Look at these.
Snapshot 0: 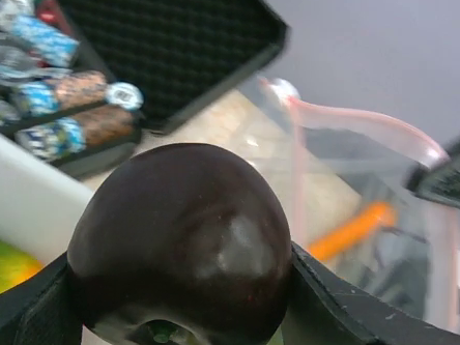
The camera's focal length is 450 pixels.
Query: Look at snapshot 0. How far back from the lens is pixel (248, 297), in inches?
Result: 4.2
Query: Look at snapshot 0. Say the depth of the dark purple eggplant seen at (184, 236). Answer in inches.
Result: 4.0
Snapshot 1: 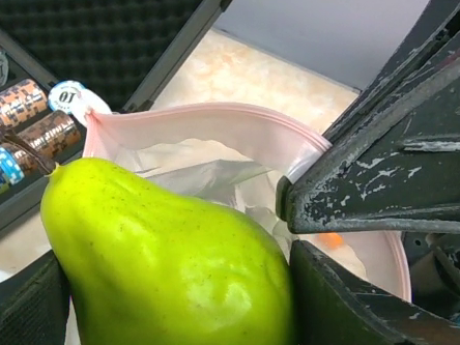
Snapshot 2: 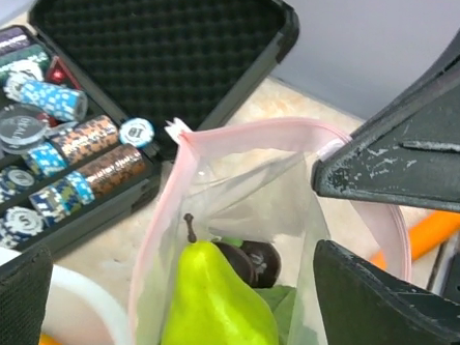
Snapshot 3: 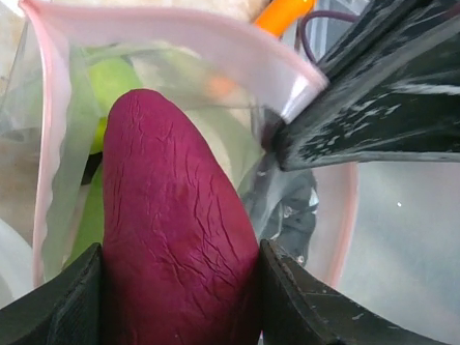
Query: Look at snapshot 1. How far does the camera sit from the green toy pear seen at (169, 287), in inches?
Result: 4.4
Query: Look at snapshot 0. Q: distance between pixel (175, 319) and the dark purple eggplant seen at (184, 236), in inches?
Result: 0.8
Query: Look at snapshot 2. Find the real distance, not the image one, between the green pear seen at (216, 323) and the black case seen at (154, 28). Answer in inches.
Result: 16.9
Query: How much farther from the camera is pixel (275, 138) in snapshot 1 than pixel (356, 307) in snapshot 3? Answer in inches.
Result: 1.8
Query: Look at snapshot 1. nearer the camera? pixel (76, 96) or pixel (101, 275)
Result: pixel (101, 275)
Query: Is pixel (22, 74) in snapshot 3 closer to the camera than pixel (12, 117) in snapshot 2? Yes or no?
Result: yes
